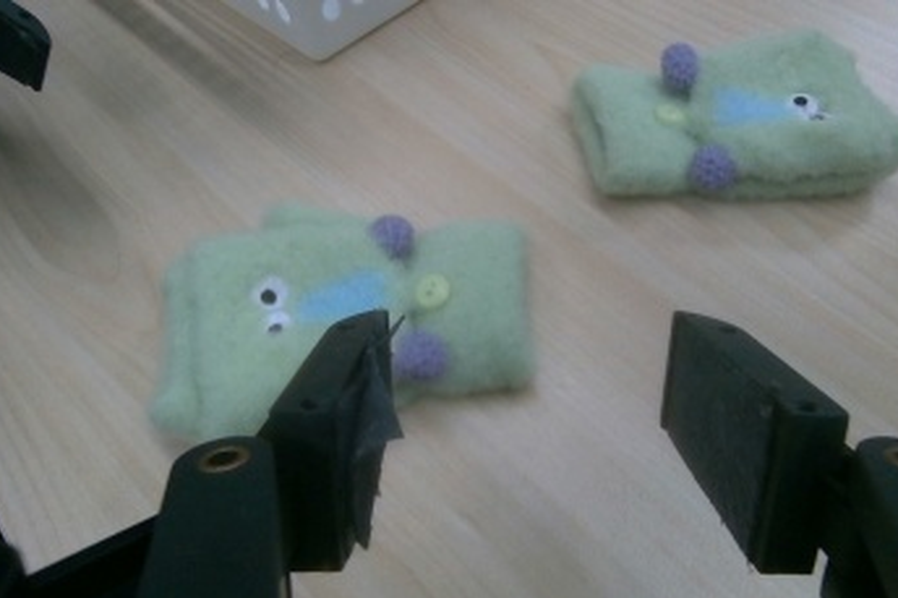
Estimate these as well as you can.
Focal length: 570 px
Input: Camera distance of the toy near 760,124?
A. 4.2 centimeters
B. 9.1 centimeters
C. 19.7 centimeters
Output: C
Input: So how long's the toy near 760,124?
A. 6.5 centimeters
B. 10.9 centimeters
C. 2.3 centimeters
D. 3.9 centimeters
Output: B
